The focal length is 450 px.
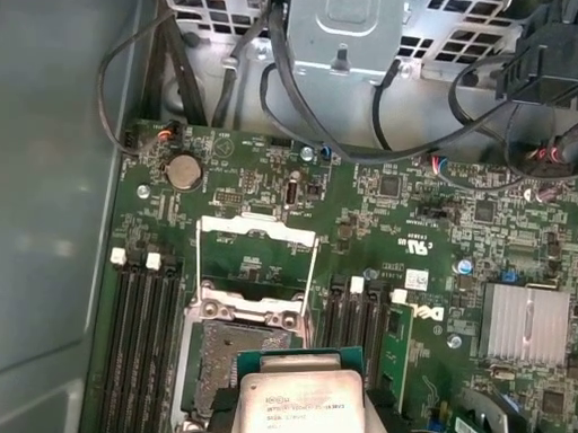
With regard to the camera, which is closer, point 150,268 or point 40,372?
point 40,372

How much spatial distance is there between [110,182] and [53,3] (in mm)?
103

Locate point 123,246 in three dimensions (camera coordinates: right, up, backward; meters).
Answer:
(-0.099, -0.018, -0.265)

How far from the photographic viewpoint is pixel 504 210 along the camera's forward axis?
0.27 m

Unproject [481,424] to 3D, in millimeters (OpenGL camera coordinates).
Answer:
(92, -100, -212)

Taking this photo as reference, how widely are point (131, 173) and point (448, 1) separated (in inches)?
7.74

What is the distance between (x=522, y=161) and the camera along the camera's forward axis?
0.880 ft

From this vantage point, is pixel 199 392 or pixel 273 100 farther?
pixel 273 100

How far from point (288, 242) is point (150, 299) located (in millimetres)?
87

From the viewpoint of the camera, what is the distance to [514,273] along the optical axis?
264mm

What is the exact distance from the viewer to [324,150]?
0.869ft

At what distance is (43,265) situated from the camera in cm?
20.1

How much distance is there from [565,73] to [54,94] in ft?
0.74

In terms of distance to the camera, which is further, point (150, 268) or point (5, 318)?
point (150, 268)

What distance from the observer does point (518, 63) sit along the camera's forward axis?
0.21m

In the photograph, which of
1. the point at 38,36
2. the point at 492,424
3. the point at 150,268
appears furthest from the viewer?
the point at 150,268

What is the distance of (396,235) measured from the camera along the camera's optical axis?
10.53 inches

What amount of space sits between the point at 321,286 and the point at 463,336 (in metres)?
0.09

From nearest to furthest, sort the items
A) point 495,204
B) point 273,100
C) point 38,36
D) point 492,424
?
point 38,36
point 492,424
point 495,204
point 273,100

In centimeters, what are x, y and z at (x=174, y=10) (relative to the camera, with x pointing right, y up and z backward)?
(-6.7, 12.1, -26.4)

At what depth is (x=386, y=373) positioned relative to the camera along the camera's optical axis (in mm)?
244

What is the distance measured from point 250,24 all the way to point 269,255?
0.454 ft

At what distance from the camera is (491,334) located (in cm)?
25.1
